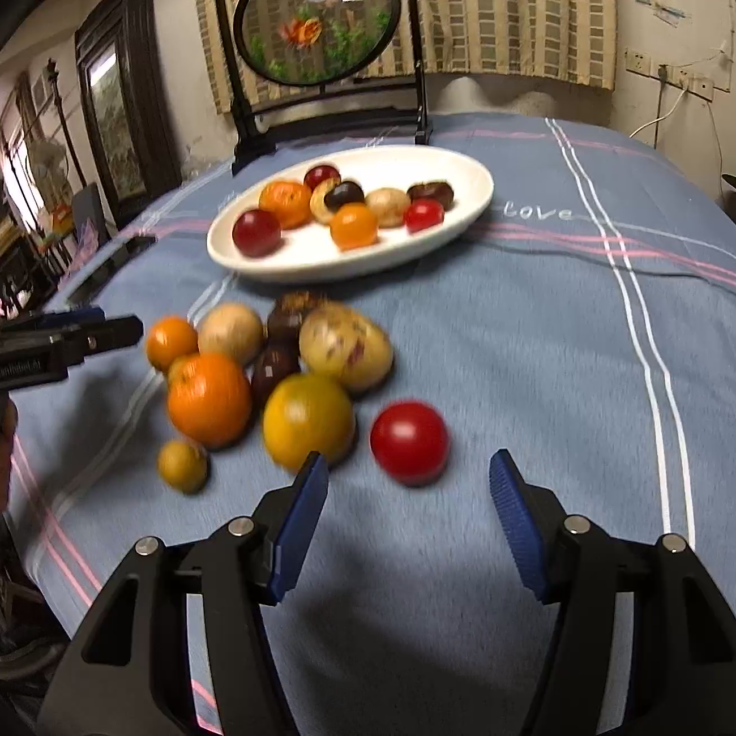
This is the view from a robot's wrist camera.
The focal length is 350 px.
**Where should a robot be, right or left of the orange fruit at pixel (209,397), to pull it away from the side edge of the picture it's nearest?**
right

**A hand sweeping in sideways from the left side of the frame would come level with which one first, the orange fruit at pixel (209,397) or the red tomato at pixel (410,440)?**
the orange fruit

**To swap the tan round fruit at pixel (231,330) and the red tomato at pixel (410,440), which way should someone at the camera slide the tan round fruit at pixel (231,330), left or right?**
right

